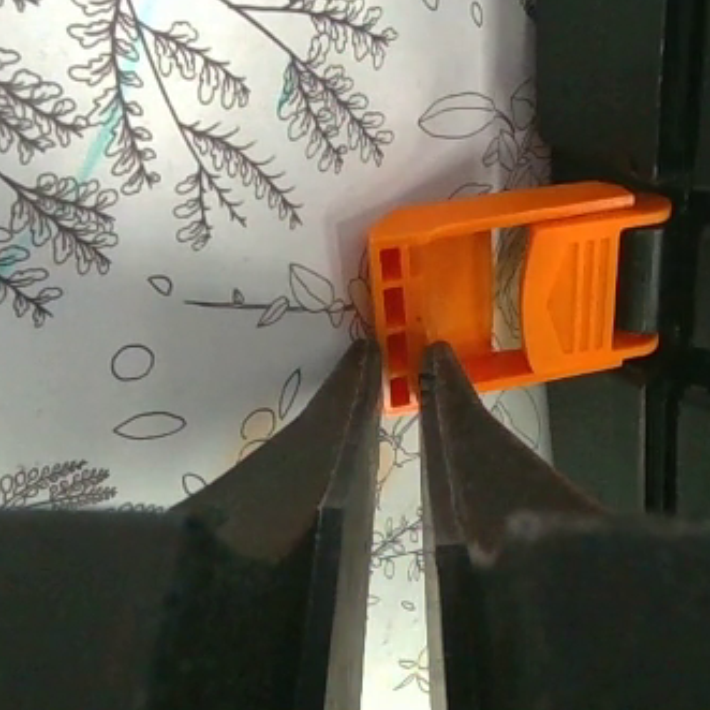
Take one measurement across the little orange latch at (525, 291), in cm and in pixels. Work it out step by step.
Real size ≈ 3.6 cm
Edges: (511, 191), (539, 381)
Size in pixels = √((539 − 511)² + (381 − 191)²) = 192 px
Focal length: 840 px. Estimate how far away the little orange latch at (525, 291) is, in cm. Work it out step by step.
Distance from the camera = focal length × real size ÷ size in pixels = 840 × 3.6 ÷ 192 = 15.8 cm
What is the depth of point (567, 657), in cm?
3.0
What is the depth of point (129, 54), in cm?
10.5
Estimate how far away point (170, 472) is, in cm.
12.7
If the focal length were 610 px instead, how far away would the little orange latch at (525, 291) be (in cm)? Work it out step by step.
Distance from the camera = focal length × real size ÷ size in pixels = 610 × 3.6 ÷ 192 = 11.4 cm
